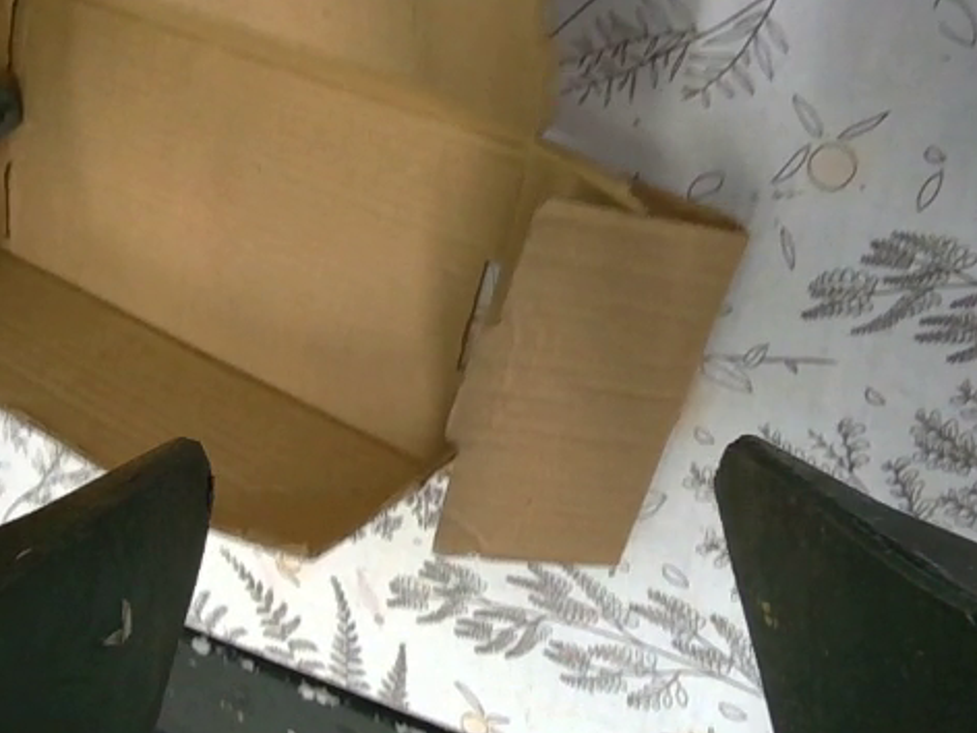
Prompt: Find which of the cardboard at (199, 266) and the floral-patterned table cover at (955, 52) is closer to the robot's fingertips. Reply in plain English.
Response: closer: the floral-patterned table cover

